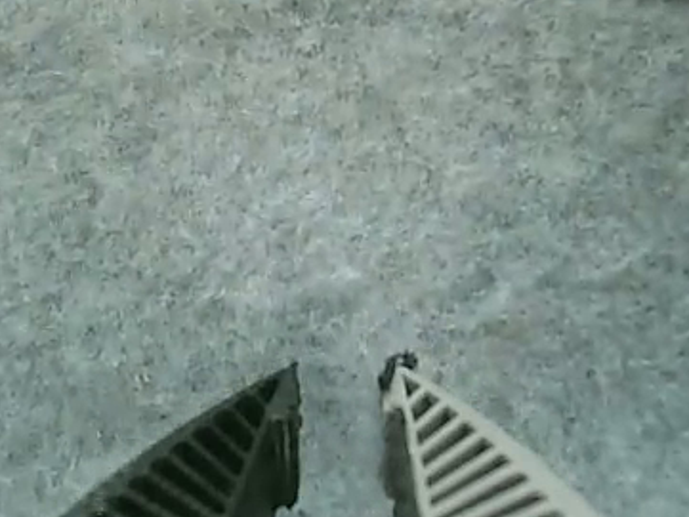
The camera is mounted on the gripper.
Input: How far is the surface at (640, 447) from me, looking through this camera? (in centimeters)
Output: around 14.5 centimeters
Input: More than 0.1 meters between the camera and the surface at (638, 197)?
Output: yes
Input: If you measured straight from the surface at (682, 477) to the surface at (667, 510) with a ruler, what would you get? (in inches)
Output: around 0.2 inches
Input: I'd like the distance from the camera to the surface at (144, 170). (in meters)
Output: around 0.191 meters
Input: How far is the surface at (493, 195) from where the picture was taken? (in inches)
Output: around 6.5 inches
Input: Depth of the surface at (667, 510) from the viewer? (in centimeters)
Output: around 14.1 centimeters
